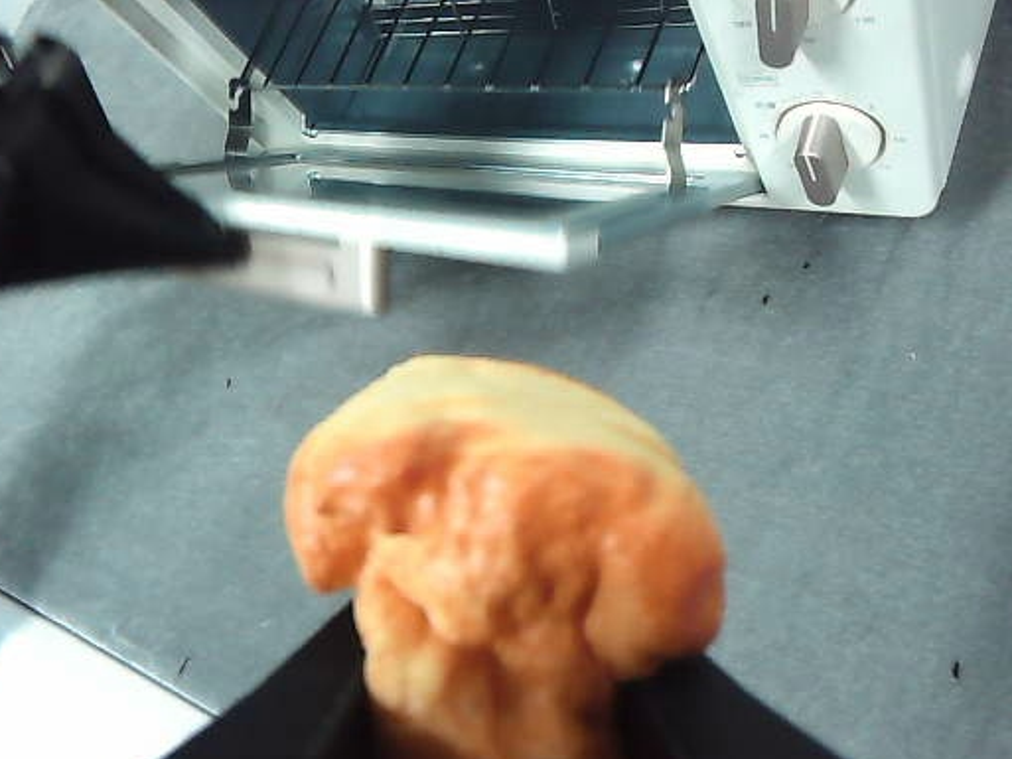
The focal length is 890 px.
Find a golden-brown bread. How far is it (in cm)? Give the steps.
Position in the image: (525, 543)
Opposite edges: (364, 662), (709, 515)
Apparent size = sqrt((709 - 364)^2 + (662 - 515)^2) = 375 px
Physical size: about 3.6 cm
Distance = focal length * physical size / apparent size = 890 * 3.6 / 375 = 8.5 cm
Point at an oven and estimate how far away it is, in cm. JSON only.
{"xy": [709, 12], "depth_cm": 27.9}
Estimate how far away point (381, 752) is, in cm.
8.6
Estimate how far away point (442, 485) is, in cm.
8.3
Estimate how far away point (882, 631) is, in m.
0.32
